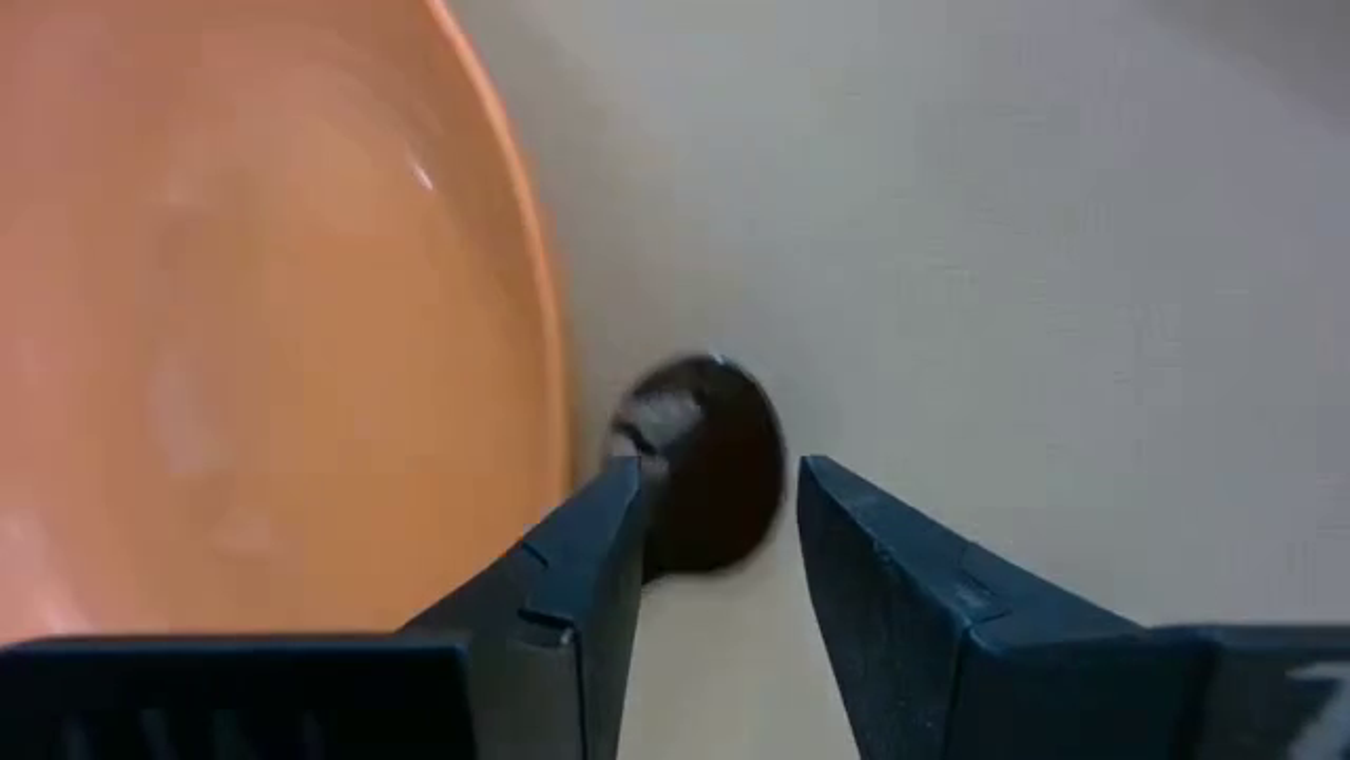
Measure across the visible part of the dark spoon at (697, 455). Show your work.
True size ≈ 4.5 cm
Edges: (669, 359), (730, 567)
Apparent size = √((730 - 669)² + (567 - 359)²) = 217 px
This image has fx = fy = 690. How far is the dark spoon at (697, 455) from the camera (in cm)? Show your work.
Depth = focal length · true size / apparent size = 690 · 4.5 / 217 = 14.3 cm
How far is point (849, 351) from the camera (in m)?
0.13
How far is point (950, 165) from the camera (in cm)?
12.3
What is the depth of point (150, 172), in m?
0.19
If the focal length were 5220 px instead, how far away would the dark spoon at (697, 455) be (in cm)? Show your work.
Depth = focal length · true size / apparent size = 5220 · 4.5 / 217 = 108.2 cm
